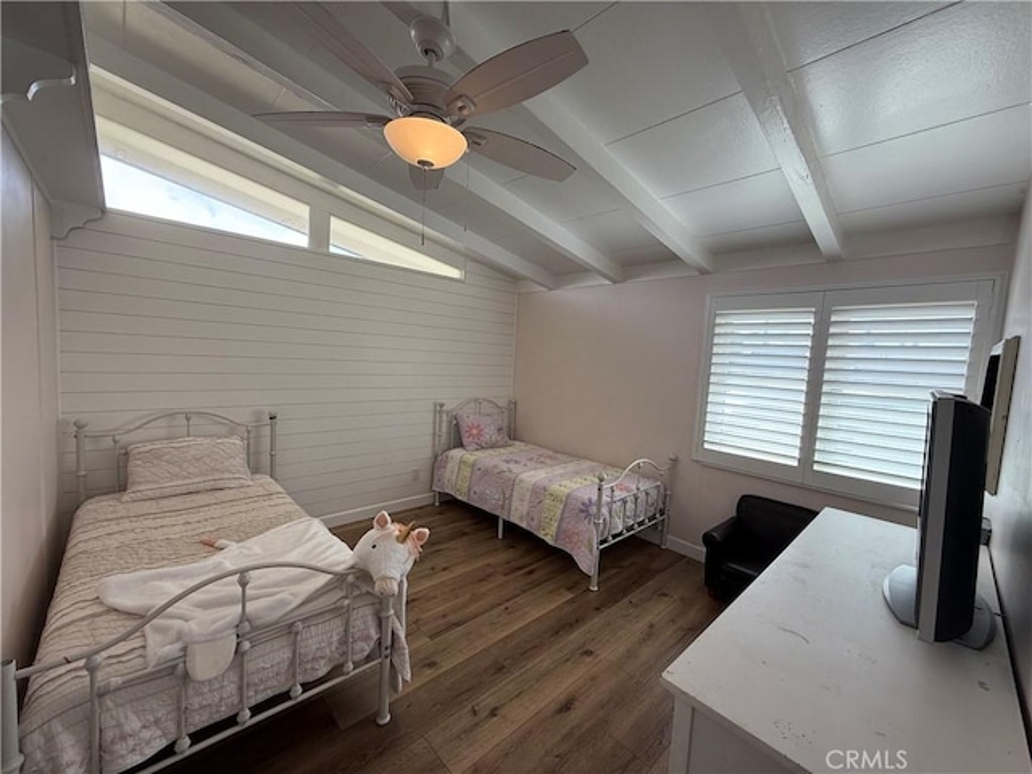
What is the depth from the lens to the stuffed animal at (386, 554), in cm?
156.0
